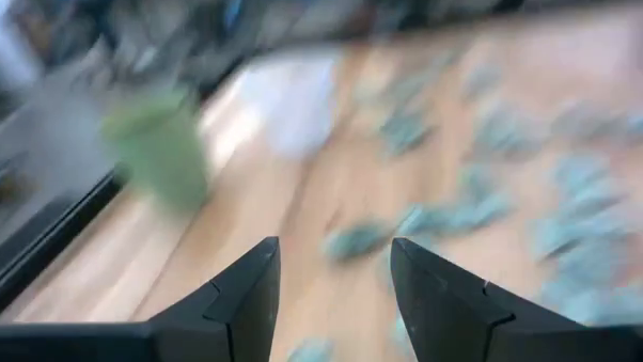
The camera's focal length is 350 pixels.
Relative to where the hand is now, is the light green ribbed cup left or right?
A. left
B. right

A.

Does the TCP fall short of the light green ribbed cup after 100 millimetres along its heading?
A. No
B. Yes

B.

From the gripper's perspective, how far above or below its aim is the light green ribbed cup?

up 5 millimetres

